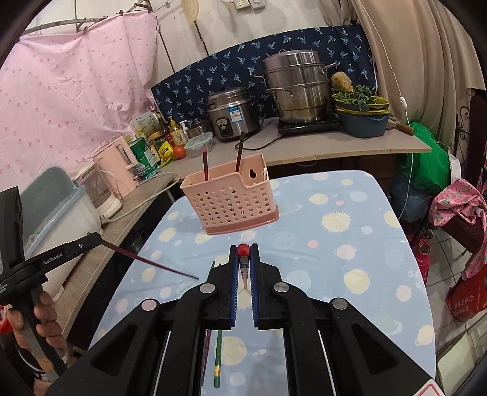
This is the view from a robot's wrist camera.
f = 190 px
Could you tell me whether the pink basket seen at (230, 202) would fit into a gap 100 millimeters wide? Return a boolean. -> False
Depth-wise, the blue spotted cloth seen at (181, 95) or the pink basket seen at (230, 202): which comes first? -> The pink basket is nearer.
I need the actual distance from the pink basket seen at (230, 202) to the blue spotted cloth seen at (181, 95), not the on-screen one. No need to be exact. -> It comes to 107 centimeters.
